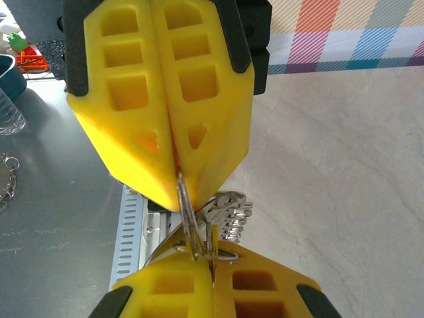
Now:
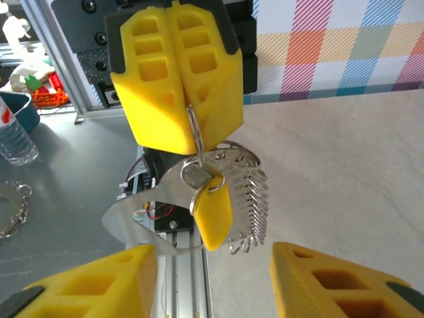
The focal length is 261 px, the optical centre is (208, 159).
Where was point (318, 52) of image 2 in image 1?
[332, 19]
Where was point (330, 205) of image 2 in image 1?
[331, 189]
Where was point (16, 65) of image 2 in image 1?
[1, 20]
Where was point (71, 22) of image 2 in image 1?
moved
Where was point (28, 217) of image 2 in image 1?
[17, 192]
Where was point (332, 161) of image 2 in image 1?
[338, 142]
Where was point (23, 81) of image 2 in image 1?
[7, 41]
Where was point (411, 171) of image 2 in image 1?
[420, 156]
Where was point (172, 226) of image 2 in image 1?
hidden
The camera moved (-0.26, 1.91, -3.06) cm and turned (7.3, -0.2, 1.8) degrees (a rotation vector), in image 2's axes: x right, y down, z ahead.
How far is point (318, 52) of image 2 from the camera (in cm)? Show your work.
Same point in image 1: (332, 19)
Lens distortion: small
Corrected for the turn = (332, 19) rotated by (-7.3, 0.2, -1.8) degrees = (322, 56)
Parallax in x = 322 − 318 = 4 px, too small to triangulate
Estimated depth ≈ 67.7 cm
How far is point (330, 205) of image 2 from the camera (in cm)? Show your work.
Same point in image 1: (331, 189)
Lens distortion: small
Corrected for the turn = (331, 189) rotated by (-7.3, 0.2, -1.8) degrees = (336, 219)
Parallax in y = 219 − 205 = 14 px
Pixels from centre = 219 − 159 = 60 px
Depth = (focal length × move down − pixels from centre × move ahead) ÷ parallax = (261 × 1.91 − 60 × (-3.06)) ÷ 14 = (498.51 − (-183.6)) ÷ 14 = 682.11 ÷ 14 = 48.7 cm
